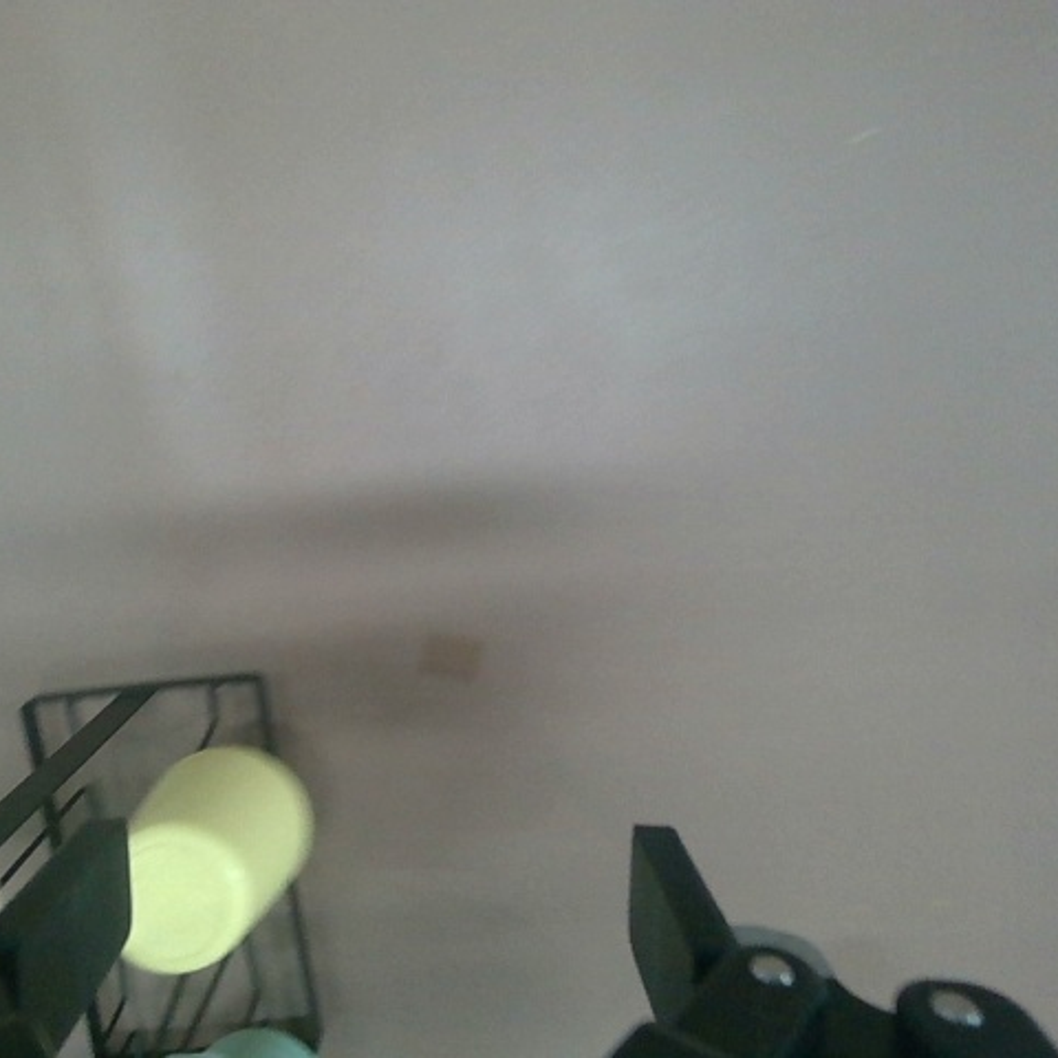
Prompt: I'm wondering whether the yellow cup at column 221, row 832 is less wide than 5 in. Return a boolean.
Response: true

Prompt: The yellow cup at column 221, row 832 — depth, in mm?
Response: Roughly 321 mm.

